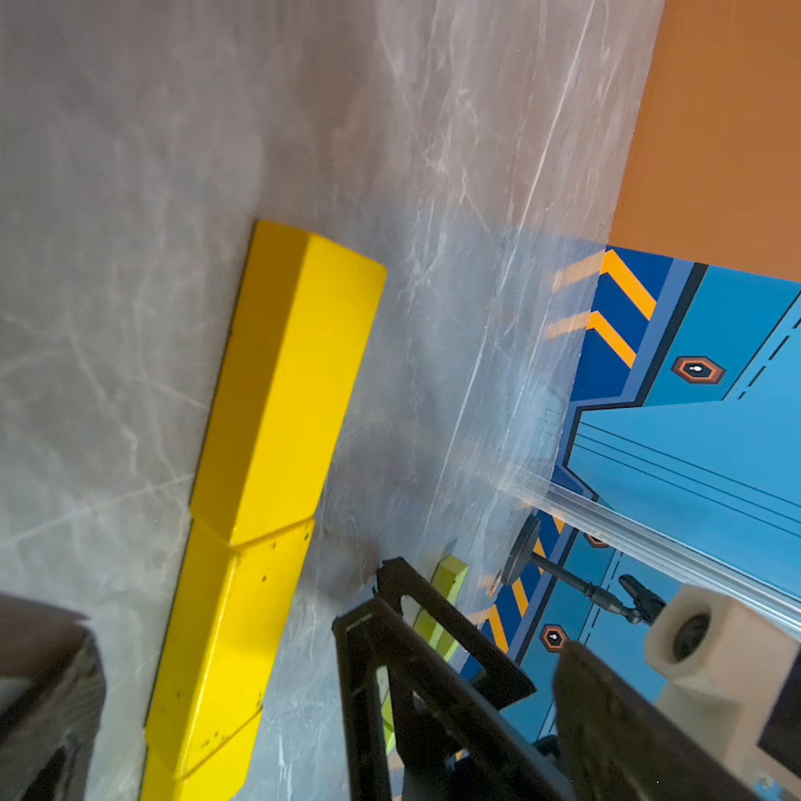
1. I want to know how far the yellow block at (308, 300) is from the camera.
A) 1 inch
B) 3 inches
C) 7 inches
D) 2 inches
B
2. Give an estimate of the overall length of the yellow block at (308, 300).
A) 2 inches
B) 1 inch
A
